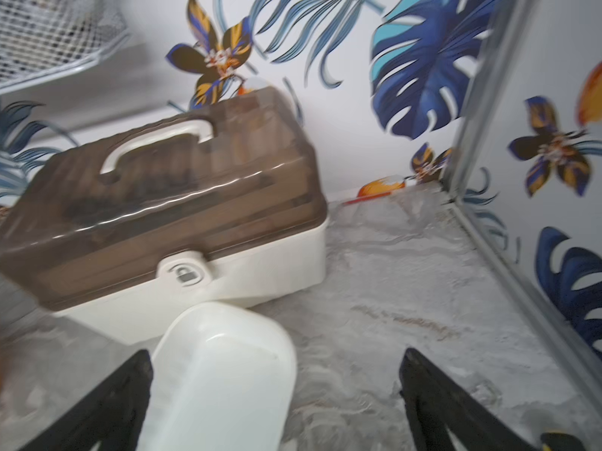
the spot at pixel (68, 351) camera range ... 34 centimeters
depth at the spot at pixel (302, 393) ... 29 centimeters
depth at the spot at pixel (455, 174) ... 45 centimeters
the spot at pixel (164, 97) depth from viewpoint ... 35 centimeters
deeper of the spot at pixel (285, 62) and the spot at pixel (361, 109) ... the spot at pixel (361, 109)
